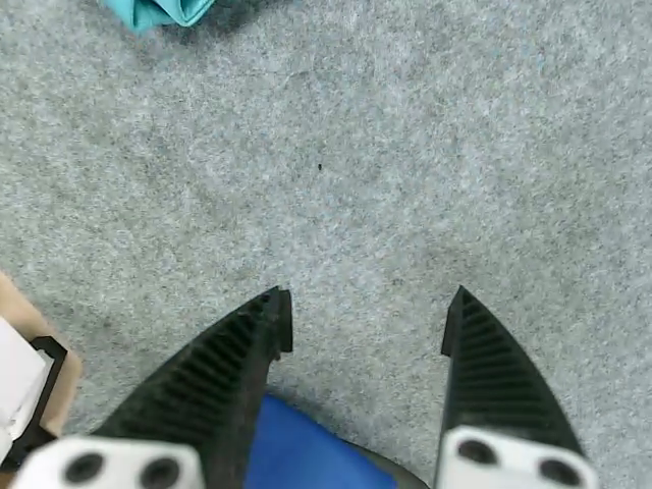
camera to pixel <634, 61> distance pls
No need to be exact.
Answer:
roughly 226 mm
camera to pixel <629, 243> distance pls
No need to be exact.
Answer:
roughly 264 mm
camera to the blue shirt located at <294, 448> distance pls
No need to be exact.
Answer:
roughly 259 mm
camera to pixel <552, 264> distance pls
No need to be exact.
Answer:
roughly 265 mm
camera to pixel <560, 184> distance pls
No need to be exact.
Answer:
roughly 247 mm
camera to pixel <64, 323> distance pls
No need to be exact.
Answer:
roughly 251 mm
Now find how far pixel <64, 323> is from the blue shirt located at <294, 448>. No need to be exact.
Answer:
roughly 143 mm
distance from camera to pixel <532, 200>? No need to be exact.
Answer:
roughly 249 mm
